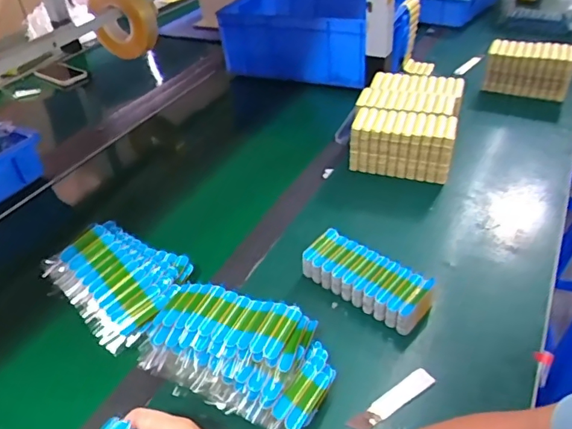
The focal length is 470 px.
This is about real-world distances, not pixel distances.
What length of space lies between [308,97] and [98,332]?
809mm

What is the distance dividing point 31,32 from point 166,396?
152.3 centimetres

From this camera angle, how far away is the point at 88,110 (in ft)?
4.843

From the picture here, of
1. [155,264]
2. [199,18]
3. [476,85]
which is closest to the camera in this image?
[155,264]

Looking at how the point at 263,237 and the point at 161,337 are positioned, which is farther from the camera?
the point at 263,237

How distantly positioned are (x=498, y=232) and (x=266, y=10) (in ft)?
2.991

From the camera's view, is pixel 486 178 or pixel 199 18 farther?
pixel 199 18

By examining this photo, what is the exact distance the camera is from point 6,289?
87.1 centimetres

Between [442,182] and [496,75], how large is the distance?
385 mm

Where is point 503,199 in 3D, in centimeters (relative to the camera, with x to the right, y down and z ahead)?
(33.8, -2.3, 73.5)

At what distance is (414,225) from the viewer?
692 mm

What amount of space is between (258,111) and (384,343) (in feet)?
2.786

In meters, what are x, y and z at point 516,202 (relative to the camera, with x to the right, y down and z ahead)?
(0.356, -0.019, 0.731)

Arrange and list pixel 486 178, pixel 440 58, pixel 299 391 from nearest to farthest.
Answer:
1. pixel 299 391
2. pixel 486 178
3. pixel 440 58

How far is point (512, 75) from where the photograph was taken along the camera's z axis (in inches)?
38.57

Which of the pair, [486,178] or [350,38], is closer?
[486,178]

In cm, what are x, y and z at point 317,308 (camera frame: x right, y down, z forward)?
(3.9, 11.5, 58.2)

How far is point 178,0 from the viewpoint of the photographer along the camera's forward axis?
5.710 ft

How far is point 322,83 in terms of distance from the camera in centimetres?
111.1

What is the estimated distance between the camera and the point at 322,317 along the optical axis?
0.571 m

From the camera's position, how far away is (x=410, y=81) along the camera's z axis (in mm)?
841

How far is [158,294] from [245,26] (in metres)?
0.732

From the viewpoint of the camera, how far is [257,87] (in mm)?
1209
